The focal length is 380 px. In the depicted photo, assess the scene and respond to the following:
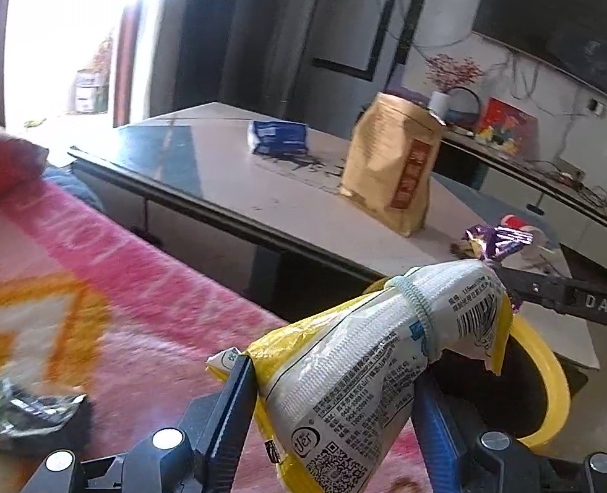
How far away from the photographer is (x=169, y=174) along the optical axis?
0.798m

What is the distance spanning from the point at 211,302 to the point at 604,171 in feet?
7.802

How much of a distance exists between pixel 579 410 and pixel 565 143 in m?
1.525

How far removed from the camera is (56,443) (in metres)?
0.152

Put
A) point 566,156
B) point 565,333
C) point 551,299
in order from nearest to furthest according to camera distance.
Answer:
1. point 551,299
2. point 565,333
3. point 566,156

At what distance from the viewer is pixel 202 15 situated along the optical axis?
1.566 m

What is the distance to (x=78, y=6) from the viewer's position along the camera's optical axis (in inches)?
69.11

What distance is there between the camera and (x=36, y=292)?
25.6 centimetres

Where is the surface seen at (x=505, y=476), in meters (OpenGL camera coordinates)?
(0.038, -0.044, -0.055)

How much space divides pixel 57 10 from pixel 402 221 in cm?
239.4

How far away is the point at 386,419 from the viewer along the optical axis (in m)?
0.097

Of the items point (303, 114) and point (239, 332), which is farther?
point (303, 114)

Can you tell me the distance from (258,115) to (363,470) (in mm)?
1343

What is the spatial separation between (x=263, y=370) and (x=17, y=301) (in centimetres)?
25.9

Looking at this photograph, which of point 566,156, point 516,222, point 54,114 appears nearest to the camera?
point 516,222

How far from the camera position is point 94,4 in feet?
6.084

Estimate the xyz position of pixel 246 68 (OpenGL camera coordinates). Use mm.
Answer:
(-345, 1046, -2047)

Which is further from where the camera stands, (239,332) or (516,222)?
(516,222)

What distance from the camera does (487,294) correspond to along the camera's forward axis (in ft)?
0.351

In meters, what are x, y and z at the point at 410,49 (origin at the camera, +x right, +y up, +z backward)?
(0.611, 1.184, -1.988)

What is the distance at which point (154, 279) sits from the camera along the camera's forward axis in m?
0.302

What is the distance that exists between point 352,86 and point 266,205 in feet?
5.876

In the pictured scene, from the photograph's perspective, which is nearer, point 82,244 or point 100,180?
point 82,244
